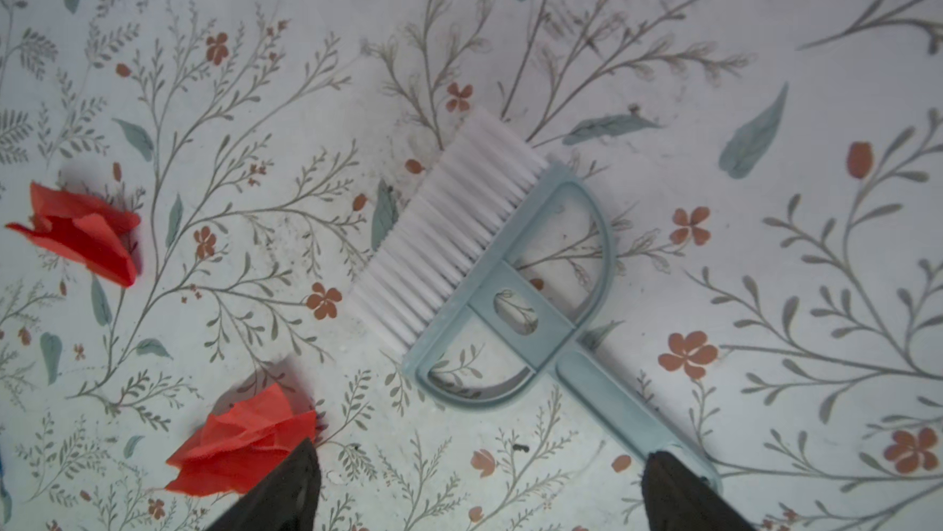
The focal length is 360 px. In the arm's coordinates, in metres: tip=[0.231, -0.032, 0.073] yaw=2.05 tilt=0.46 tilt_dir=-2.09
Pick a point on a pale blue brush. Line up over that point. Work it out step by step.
Pale blue brush: at (507, 267)
Where the gripper would land: (517, 381)
Error right in the picture ≈ -0.004 m
Error up in the picture ≈ 0.047 m
Picture right, in the arm's axes = (cos(yaw), sin(yaw)) = (cos(2.05), sin(2.05)) = (-0.461, 0.887)
Picture up, in the arm's axes = (-sin(yaw), cos(yaw)) = (-0.887, -0.461)
Move = error right × picture right + error up × picture up = -0.004 × (-0.461, 0.887) + 0.047 × (-0.887, -0.461) = (-0.040, -0.025) m
New position = tip + move = (0.231, -0.032) + (-0.040, -0.025) = (0.191, -0.057) m
Length of the move = √((-0.040)² + (-0.025)²) = 0.047 m
Lined up before moving (within 0.02 m)? 0.047 ≥ 0.02, so no
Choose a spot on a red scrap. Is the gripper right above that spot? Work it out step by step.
Red scrap: at (240, 444)
Where the gripper would land: (517, 381)
Error right in the picture ≈ -0.146 m
Error up in the picture ≈ -0.042 m
Picture right, in the arm's axes = (cos(yaw), sin(yaw)) = (cos(2.05), sin(2.05)) = (-0.461, 0.887)
Picture up, in the arm's axes = (-sin(yaw), cos(yaw)) = (-0.887, -0.461)
Move = error right × picture right + error up × picture up = -0.146 × (-0.461, 0.887) + (-0.042) × (-0.887, -0.461) = (0.105, -0.110) m
New position = tip + move = (0.231, -0.032) + (0.105, -0.110) = (0.336, -0.142) m
Length of the move = √(0.105² + (-0.110)²) = 0.152 m
Lined up (within 0.02 m)? 0.152 ≥ 0.02, so no
